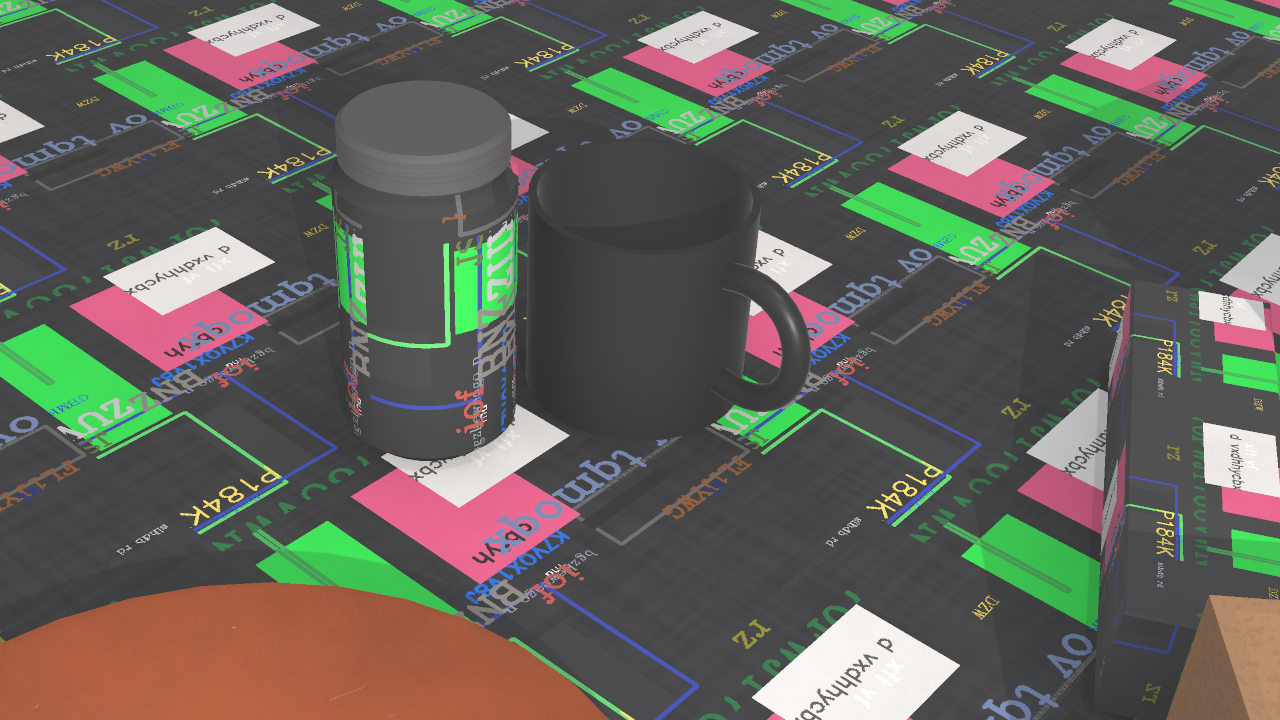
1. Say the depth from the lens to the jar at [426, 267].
approx. 52.5 cm
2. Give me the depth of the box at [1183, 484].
approx. 52.4 cm
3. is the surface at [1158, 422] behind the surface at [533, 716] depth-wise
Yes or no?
yes
